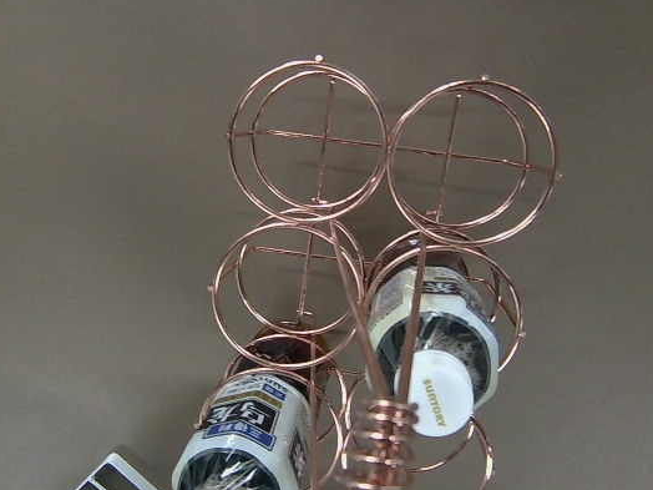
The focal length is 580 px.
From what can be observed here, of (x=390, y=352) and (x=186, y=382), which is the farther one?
(x=186, y=382)

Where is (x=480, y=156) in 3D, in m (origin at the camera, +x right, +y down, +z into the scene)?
(0.118, -0.068, 0.450)

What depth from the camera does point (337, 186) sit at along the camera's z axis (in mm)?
458

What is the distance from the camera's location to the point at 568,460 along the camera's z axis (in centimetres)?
49.1

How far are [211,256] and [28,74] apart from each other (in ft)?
0.67

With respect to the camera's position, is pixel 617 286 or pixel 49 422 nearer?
pixel 617 286

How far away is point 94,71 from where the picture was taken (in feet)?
1.47

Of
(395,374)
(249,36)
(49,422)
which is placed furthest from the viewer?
(49,422)

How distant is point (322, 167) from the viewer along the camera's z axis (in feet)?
1.49

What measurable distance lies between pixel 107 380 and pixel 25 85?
252 millimetres

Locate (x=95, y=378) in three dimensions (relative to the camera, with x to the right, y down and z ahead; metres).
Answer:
(-0.198, 0.115, 0.493)

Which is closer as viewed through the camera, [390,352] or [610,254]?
[390,352]

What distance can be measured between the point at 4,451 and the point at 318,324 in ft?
1.00

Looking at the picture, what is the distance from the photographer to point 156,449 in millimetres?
503

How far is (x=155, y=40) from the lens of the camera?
442mm

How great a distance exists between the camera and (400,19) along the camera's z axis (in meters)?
0.43

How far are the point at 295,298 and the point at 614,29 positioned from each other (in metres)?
0.32

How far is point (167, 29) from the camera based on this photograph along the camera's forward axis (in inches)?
17.35

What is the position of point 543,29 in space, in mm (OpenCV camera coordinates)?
(161, -160, 433)

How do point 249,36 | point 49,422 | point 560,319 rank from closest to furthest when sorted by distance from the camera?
point 249,36 < point 560,319 < point 49,422

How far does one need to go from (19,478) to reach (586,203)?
536 millimetres

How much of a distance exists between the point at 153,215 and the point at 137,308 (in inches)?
3.18

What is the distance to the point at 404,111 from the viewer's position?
1.464ft
